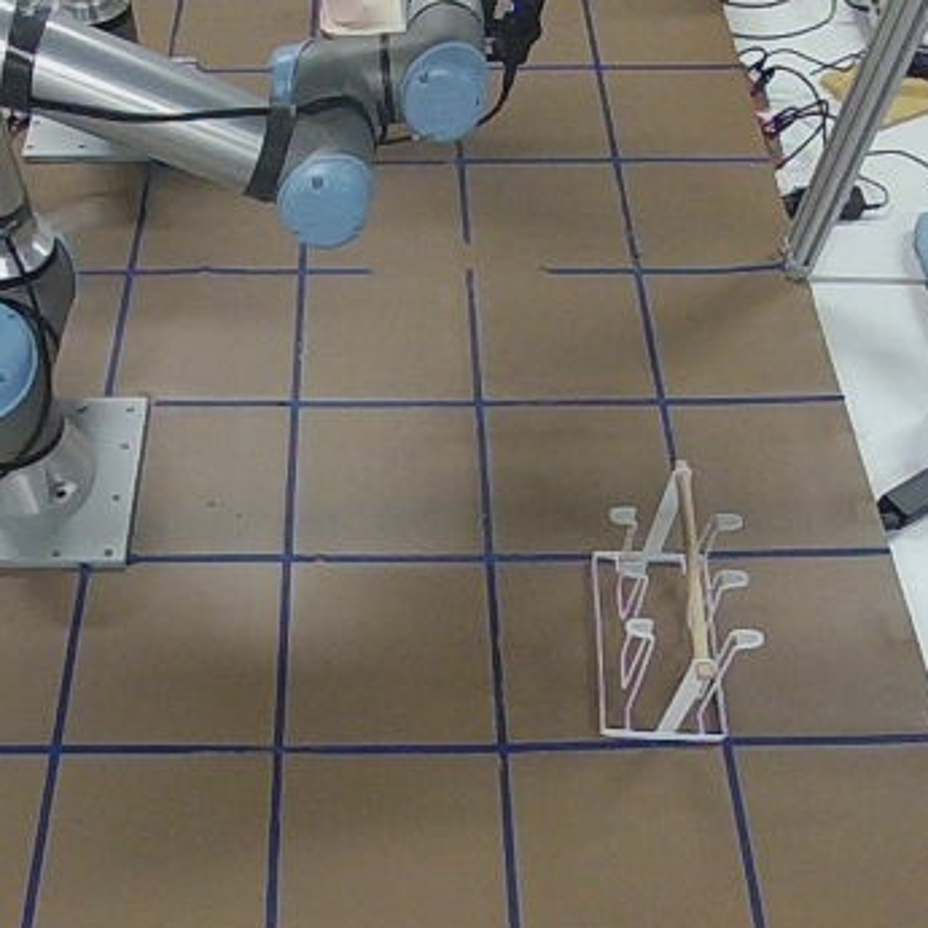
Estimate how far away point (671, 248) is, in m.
1.44
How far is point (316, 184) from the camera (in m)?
0.80
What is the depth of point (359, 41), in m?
0.88
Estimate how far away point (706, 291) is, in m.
1.40
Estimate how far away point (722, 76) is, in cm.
164.4
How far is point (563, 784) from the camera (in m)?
1.04
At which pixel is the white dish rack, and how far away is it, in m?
(668, 657), 1.107 m
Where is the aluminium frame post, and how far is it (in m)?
(897, 36), 1.109 m
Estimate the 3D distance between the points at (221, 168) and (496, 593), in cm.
55.2
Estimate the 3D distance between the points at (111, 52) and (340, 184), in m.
0.20
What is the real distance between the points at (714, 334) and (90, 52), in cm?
90.6
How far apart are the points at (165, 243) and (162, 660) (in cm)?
68.0
